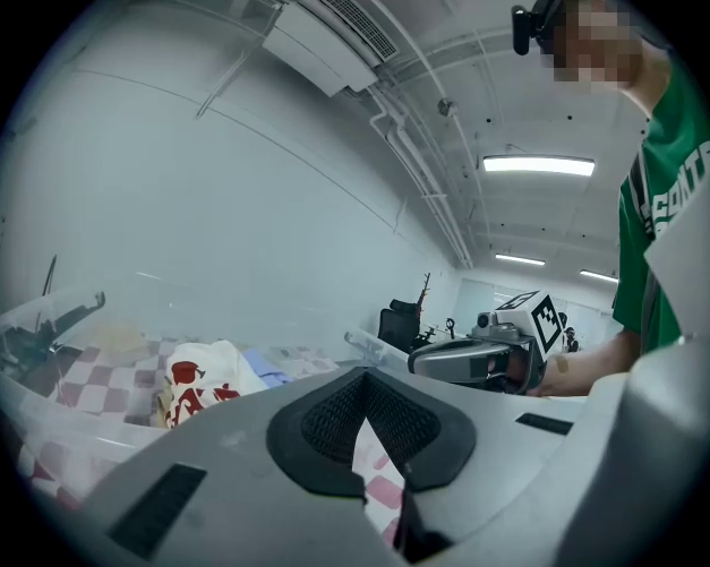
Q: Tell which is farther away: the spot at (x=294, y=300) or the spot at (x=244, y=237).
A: the spot at (x=294, y=300)
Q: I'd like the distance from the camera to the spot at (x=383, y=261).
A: 2.47m
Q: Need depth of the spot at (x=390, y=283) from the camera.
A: 2.69m
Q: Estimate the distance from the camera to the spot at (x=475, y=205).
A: 3.18m
